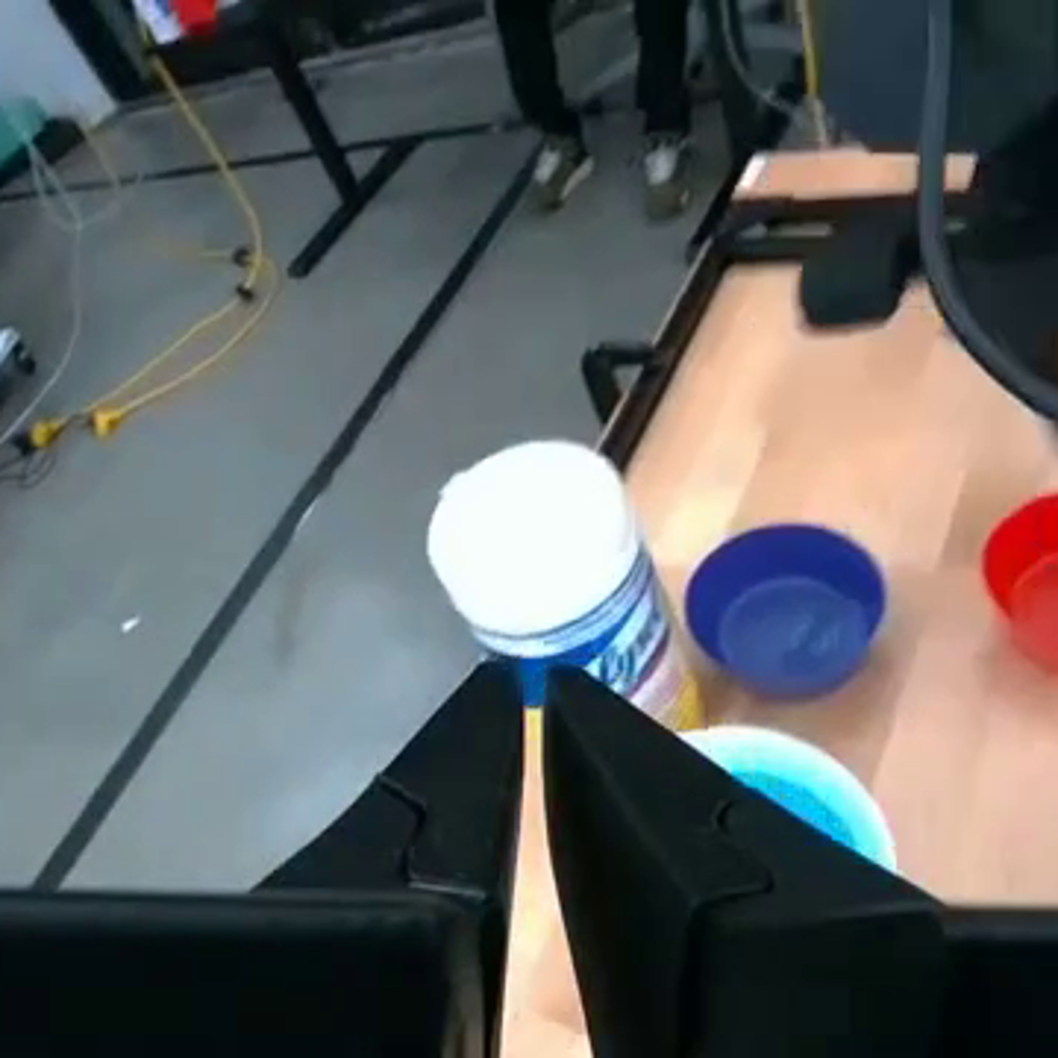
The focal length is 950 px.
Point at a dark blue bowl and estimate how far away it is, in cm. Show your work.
Position in the image: (789, 583)
Edge pixels: (695, 574), (871, 641)
Span in pixels = sqrt((871 - 695)**2 + (641 - 574)**2) = 188 px
Physical span ~ 11.2 cm
Distance = focal length * physical span / span in pixels = 950 * 11.2 / 188 = 56.6 cm
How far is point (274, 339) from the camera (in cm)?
271.6
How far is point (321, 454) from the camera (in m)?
2.280
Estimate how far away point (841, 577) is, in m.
0.599
